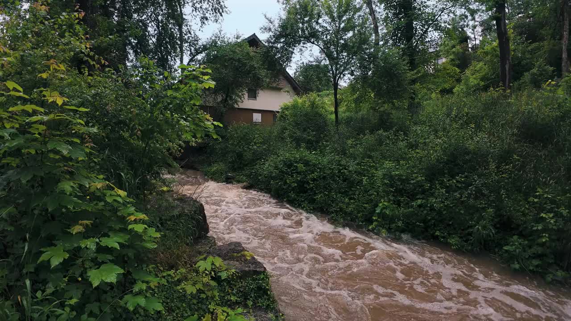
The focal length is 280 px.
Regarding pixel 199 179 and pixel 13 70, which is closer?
pixel 13 70

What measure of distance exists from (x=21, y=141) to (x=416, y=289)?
18.3 feet

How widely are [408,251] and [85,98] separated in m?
6.47

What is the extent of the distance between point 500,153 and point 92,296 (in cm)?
861

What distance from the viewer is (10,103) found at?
269 centimetres

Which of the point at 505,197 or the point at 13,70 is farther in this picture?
the point at 505,197

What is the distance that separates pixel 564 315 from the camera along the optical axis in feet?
14.1

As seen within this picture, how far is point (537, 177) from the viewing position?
21.0 feet

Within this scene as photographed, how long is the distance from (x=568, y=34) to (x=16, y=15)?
25921mm

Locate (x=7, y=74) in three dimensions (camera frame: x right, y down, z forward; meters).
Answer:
(-2.94, -0.91, 3.01)

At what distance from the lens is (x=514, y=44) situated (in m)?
21.6

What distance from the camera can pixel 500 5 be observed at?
12094 millimetres

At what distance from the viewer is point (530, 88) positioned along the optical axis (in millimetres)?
10445

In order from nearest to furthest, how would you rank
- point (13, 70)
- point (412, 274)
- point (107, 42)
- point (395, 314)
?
point (13, 70)
point (395, 314)
point (412, 274)
point (107, 42)

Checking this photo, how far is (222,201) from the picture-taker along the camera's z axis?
985 cm

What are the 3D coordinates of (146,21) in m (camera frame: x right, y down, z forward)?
(-7.36, -7.39, 15.10)

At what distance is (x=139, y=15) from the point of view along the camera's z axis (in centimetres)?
1466

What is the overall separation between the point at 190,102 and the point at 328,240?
475 cm

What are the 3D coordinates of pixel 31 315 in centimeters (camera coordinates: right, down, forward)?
(-175, 107, 196)

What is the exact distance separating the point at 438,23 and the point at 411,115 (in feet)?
18.4

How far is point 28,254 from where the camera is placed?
217cm

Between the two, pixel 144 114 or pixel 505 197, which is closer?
pixel 144 114

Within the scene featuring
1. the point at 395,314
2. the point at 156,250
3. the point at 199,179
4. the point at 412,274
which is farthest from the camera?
the point at 199,179
